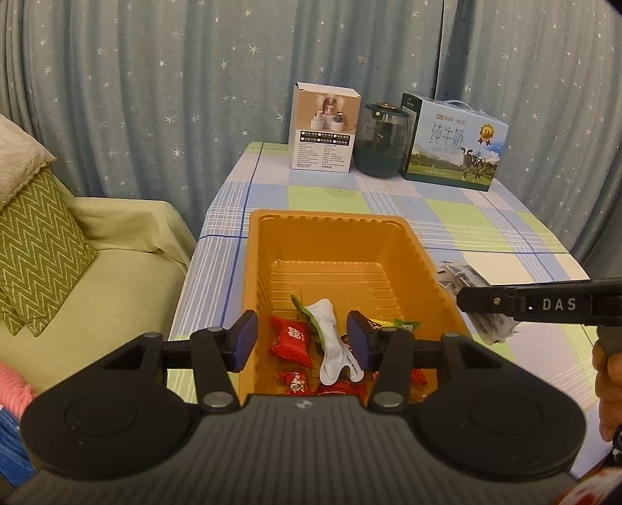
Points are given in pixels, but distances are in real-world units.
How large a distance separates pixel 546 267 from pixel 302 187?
550mm

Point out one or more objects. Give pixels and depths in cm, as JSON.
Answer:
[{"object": "orange tray", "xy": [331, 229], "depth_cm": 38.5}]

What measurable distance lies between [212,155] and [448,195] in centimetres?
69.8

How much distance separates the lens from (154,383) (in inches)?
2.40

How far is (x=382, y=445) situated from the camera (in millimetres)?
46

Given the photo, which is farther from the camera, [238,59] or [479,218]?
[238,59]

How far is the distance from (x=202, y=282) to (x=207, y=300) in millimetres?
31

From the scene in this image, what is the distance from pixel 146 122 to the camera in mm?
785

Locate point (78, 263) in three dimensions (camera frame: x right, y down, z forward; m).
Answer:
(-0.711, 0.057, 0.713)

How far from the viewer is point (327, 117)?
577 millimetres

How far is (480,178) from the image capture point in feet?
2.20

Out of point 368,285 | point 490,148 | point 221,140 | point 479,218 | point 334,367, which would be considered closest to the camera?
point 334,367

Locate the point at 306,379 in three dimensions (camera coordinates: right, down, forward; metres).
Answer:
(0.002, 0.123, 0.247)

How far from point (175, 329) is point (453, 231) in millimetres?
501

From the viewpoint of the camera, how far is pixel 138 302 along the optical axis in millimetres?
704

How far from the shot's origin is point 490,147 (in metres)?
0.61

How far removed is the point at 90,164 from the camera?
32.98 inches

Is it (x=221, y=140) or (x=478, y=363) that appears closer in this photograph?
(x=478, y=363)
